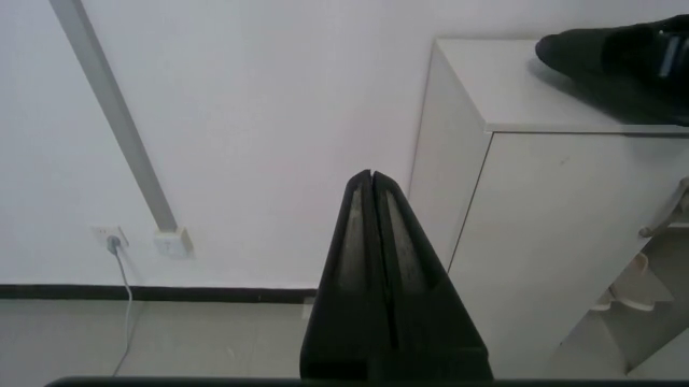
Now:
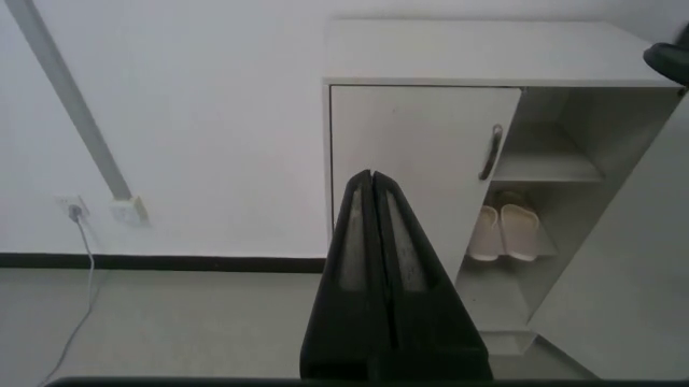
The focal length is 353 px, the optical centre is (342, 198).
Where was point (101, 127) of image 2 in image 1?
[152, 155]
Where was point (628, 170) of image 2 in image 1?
out of view
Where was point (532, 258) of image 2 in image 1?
[650, 307]
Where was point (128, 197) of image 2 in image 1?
[174, 228]
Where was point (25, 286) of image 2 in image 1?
[57, 320]
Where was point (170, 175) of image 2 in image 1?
[224, 206]
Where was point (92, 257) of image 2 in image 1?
[129, 289]
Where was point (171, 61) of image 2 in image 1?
[240, 84]
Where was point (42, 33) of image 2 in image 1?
[95, 54]
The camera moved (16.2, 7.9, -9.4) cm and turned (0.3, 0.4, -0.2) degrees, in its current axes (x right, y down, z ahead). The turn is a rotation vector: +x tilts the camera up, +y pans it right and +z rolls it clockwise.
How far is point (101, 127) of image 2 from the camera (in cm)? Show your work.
In image 1: (152, 155)
Lens distortion: small
With the camera's turn undone = (152, 155) rotated by (-0.3, -0.4, 0.2) degrees = (149, 156)
Disparity in x = 149 − 101 = 48 px
Pixels from centre = 149 − 342 = -193 px
Depth = (focal length × move right − pixels from centre × move ahead) ÷ disparity = (353 × 16.2 − (-193) × (-9.4)) ÷ 48 = (5718.6 − 1814.2) ÷ 48 = 3904.4 ÷ 48 = 81.3 cm
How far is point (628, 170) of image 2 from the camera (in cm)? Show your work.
In image 1: out of view, so can't triangulate
Estimated depth ≈ 57.0 cm
